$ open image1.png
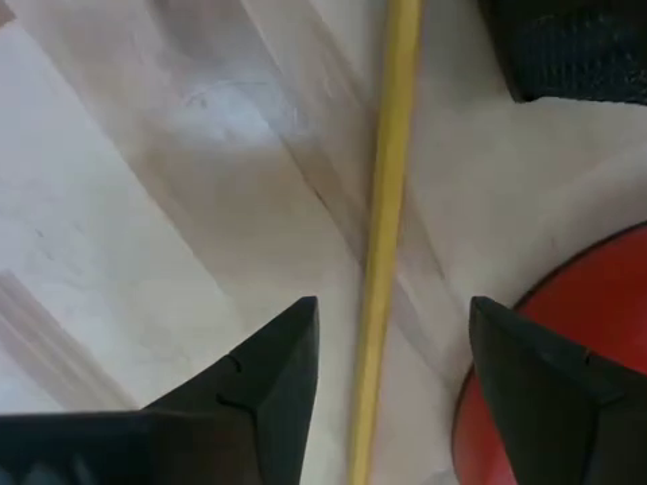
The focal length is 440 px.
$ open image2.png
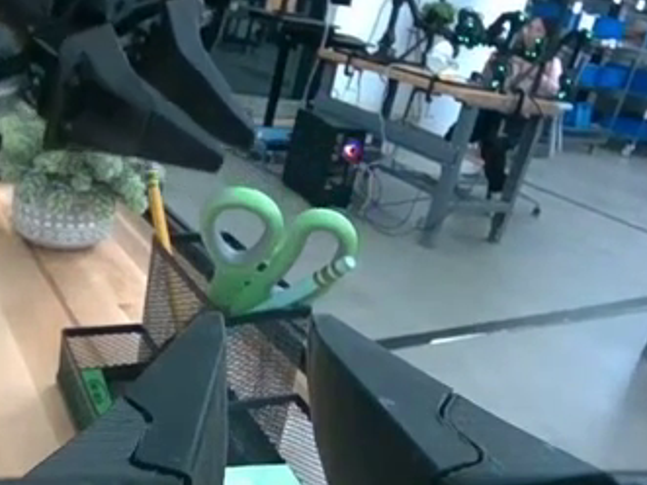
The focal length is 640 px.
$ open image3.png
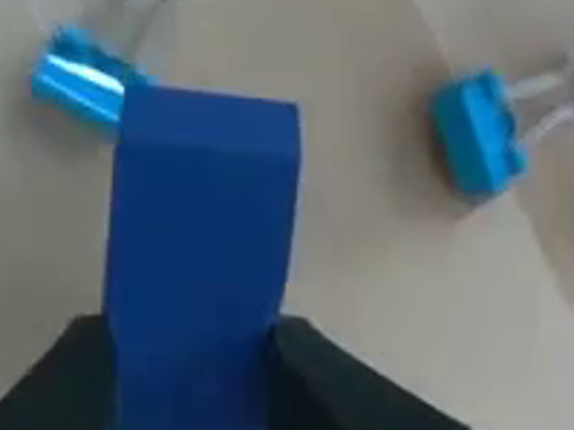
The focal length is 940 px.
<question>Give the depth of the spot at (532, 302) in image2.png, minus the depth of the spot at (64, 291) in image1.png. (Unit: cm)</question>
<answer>298.7cm</answer>
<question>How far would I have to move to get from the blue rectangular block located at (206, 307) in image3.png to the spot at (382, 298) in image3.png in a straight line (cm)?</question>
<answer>approximately 4.2cm</answer>
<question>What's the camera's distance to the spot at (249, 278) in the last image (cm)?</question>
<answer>approximately 10.1cm</answer>
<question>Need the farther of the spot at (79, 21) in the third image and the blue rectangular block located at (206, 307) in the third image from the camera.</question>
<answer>the spot at (79, 21) in the third image</answer>
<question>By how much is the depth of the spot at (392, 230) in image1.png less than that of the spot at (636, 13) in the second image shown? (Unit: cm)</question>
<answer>554.0cm</answer>
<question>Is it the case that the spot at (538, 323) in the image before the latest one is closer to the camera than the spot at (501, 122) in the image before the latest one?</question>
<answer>yep</answer>
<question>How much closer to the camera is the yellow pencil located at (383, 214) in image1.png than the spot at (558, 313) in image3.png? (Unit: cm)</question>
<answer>2.6cm</answer>
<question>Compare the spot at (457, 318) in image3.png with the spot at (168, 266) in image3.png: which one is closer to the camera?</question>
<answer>the spot at (168, 266) in image3.png</answer>
